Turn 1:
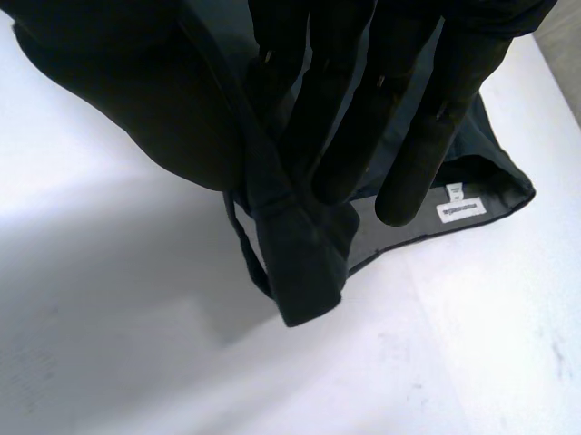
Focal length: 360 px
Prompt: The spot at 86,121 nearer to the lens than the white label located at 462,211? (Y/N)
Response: Y

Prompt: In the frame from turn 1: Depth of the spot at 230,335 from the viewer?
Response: approx. 19.4 centimeters

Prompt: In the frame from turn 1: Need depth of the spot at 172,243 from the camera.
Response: approx. 19.6 centimeters

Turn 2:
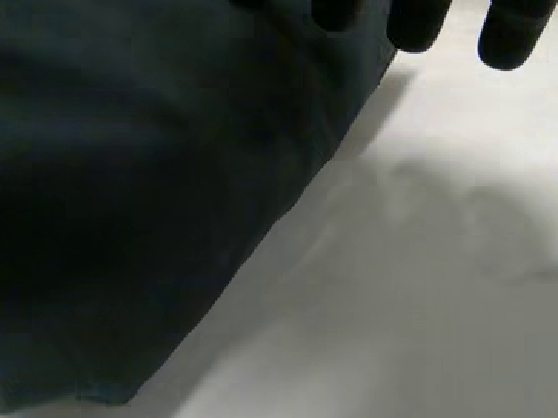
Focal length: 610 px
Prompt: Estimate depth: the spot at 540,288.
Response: approx. 14.7 centimeters

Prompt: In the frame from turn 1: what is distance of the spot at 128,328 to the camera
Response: approx. 17.2 centimeters

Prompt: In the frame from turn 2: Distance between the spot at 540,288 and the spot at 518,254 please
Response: approx. 1.5 centimeters

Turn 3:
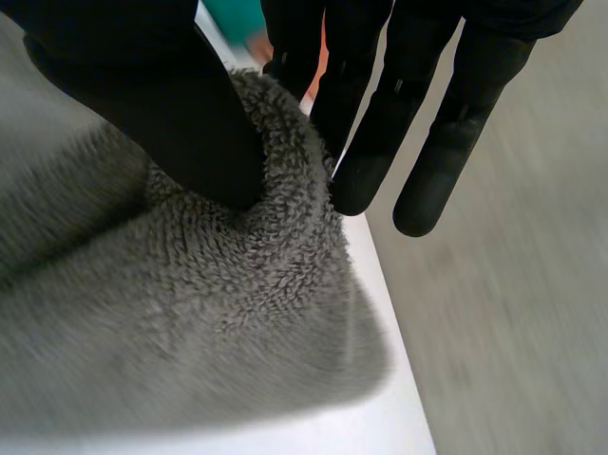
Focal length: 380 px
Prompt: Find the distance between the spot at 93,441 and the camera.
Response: approx. 16.0 centimeters

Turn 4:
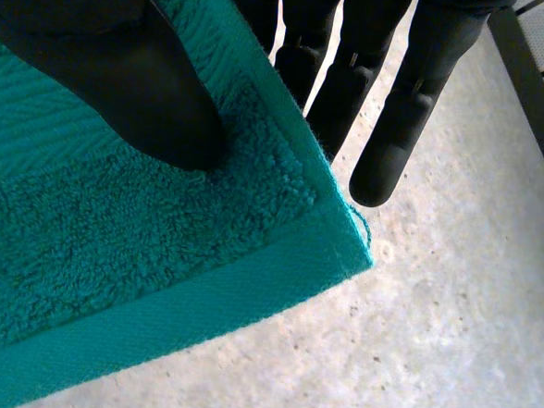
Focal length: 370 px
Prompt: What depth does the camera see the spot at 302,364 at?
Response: approx. 58.0 centimeters

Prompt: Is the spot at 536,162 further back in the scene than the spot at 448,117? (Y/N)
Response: Y

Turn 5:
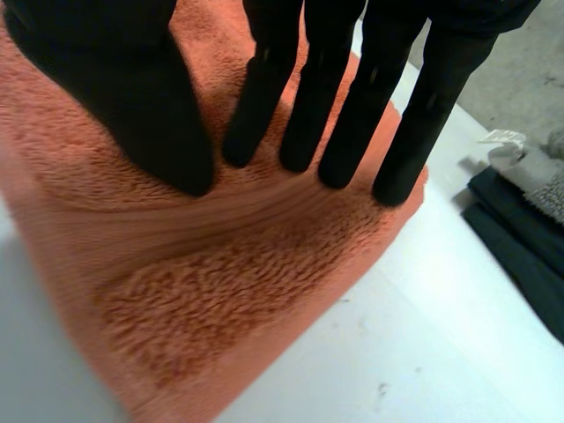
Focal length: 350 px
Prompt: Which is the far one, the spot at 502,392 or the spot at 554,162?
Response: the spot at 554,162

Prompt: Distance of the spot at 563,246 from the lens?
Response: approx. 22.3 centimeters

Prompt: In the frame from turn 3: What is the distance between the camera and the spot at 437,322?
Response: approx. 60.9 centimeters

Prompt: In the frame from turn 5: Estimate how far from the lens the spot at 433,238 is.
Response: approx. 21.9 centimeters

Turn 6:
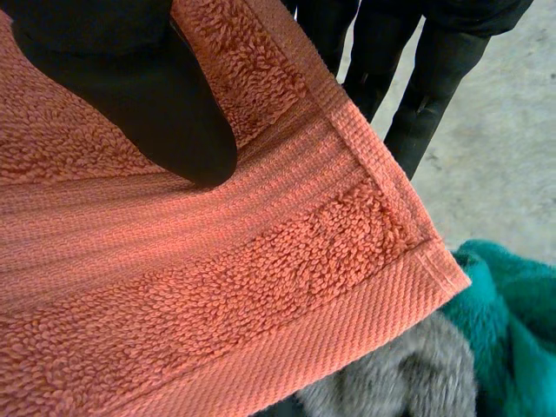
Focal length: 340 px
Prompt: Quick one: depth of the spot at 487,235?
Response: approx. 49.0 centimeters

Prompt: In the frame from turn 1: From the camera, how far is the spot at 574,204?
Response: approx. 47.4 centimeters

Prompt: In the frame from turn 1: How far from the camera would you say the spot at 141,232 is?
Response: approx. 19.1 centimeters

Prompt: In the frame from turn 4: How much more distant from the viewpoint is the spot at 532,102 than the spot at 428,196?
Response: approx. 30.3 centimeters

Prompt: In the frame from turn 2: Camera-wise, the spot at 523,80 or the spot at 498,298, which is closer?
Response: the spot at 498,298

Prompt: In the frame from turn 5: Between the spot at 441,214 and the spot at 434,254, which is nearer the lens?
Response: the spot at 434,254

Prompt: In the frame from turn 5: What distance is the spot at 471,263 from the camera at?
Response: approx. 22.5 centimeters

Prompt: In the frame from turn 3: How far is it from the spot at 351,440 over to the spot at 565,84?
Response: approx. 62.8 centimeters

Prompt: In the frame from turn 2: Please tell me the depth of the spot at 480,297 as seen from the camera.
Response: approx. 14.3 centimeters

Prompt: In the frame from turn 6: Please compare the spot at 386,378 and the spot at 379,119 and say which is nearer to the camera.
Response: the spot at 386,378

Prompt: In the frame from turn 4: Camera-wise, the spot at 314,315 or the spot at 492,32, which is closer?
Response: the spot at 314,315

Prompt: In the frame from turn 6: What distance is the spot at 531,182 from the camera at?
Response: approx. 45.1 centimeters

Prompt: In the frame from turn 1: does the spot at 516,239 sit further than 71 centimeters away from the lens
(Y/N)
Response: N

